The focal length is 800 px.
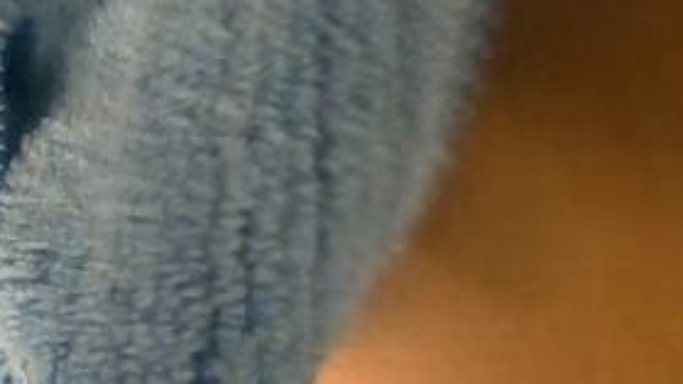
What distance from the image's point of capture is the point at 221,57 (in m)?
0.138

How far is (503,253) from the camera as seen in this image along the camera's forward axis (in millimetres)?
161

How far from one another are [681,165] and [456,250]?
40mm

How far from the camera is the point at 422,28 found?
0.151 meters

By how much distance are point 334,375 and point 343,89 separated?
60 millimetres

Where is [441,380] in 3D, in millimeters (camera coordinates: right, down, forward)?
(19, 38, 165)

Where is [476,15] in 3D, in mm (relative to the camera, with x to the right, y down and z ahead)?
(23, -31, 155)

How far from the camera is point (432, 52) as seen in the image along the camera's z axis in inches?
6.01

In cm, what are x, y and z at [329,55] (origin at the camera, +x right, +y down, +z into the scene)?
(-0.3, -2.4, 14.3)

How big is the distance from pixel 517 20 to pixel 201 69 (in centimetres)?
5.8

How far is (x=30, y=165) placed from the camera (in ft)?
0.482

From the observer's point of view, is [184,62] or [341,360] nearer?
[184,62]

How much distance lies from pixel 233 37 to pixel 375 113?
2.9 centimetres

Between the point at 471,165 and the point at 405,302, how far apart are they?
1.16 inches

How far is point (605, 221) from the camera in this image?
159 mm

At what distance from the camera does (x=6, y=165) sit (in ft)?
0.489

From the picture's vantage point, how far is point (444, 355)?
0.164m

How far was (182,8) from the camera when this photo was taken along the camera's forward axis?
13.9 centimetres

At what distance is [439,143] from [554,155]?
0.020 meters
